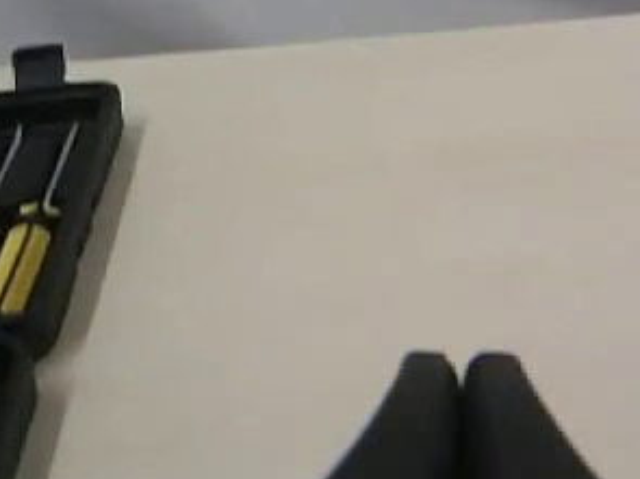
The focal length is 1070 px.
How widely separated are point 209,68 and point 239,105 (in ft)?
0.208

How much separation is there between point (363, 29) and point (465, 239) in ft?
1.829

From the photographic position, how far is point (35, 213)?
512 mm

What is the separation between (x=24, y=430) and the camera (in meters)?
0.408

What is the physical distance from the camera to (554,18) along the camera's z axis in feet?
3.236

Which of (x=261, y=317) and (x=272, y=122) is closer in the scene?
(x=261, y=317)

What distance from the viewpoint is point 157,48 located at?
1.032 metres

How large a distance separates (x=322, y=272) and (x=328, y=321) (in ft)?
0.119

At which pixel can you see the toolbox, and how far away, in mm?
(68, 274), 485 mm

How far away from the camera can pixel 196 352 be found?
0.450 metres

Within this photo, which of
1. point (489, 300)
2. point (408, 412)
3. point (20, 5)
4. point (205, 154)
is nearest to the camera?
point (408, 412)

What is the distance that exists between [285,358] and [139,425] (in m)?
0.061

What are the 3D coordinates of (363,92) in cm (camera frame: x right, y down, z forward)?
(2.6, -8.8, 63.6)

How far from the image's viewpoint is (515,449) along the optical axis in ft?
0.304

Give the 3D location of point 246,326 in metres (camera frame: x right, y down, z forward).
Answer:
(-0.031, 0.036, 0.459)

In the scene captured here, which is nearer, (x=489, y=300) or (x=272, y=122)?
(x=489, y=300)

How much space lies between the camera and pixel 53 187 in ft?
1.766

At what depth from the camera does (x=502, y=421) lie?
98mm
